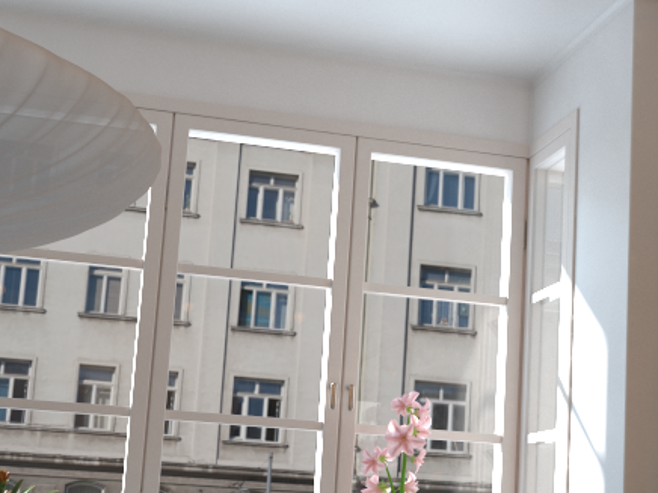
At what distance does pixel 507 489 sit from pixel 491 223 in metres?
51.6

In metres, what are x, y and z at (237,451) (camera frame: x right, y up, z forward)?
(-3.92, -8.86, 57.63)

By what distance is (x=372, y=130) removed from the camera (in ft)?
16.7

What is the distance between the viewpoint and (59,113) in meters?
2.06

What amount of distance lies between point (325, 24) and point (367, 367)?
5106cm

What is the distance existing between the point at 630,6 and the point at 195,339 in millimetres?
55185

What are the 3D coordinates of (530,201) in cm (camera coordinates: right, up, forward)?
(78, 18, 515)

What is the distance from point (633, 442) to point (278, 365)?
54.6 metres

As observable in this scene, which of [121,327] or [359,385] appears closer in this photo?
[359,385]

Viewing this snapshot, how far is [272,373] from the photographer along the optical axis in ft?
191

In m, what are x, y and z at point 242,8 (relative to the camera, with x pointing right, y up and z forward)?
(-0.30, 0.84, 4.77)

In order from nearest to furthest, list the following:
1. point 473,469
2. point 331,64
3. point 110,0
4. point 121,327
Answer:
1. point 110,0
2. point 331,64
3. point 473,469
4. point 121,327

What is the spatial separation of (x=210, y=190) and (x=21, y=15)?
182 feet

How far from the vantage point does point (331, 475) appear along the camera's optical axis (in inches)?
189

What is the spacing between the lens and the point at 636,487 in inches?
159

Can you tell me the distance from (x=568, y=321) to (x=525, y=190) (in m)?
0.77

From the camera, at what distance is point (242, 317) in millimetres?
58983

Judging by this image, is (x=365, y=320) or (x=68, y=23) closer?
(x=68, y=23)

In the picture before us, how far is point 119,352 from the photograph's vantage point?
5906 centimetres

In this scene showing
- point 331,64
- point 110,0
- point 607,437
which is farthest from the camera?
point 331,64

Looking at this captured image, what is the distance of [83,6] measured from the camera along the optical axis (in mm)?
4865

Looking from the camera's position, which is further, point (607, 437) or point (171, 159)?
point (171, 159)

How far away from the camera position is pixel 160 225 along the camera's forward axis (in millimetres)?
4864
